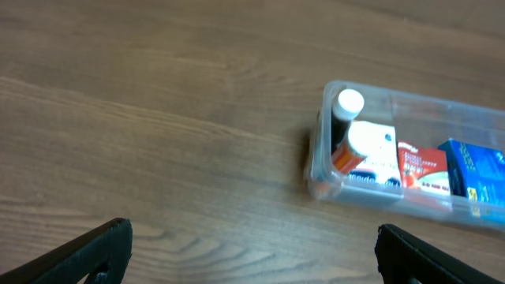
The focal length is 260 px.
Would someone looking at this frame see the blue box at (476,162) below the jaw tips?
no
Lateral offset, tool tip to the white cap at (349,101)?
right 10.7 cm
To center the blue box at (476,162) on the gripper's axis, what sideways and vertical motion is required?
right 31.5 cm / down 11.0 cm
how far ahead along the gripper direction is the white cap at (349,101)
20.3 cm
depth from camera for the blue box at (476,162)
35.8 cm
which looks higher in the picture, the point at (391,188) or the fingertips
the point at (391,188)
